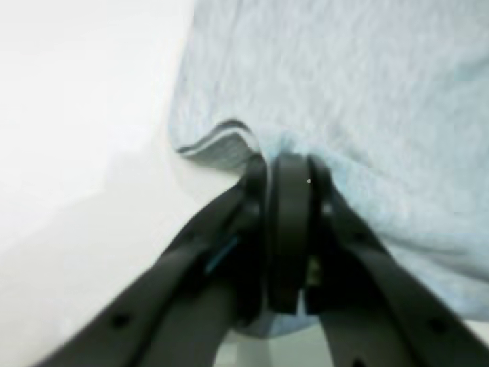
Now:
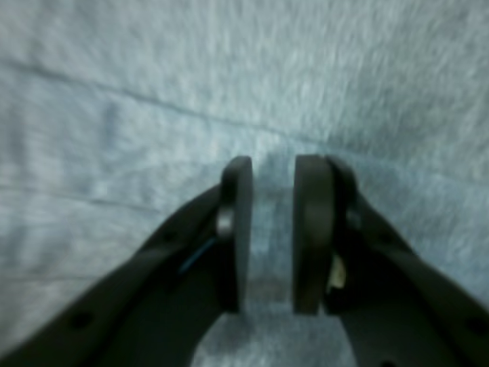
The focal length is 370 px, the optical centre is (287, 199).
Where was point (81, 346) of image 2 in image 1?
on the gripper
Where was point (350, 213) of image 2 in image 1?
on the gripper
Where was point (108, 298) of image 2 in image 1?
on the gripper
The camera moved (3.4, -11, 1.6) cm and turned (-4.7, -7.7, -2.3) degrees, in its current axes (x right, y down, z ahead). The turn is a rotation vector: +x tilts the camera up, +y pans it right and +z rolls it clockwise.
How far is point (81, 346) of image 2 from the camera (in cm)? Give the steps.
In image 1: it moves with the camera, so can't triangulate
Depth ≈ 5.6 cm
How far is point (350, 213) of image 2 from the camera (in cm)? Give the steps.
In image 1: it moves with the camera, so can't triangulate
Depth ≈ 9.1 cm
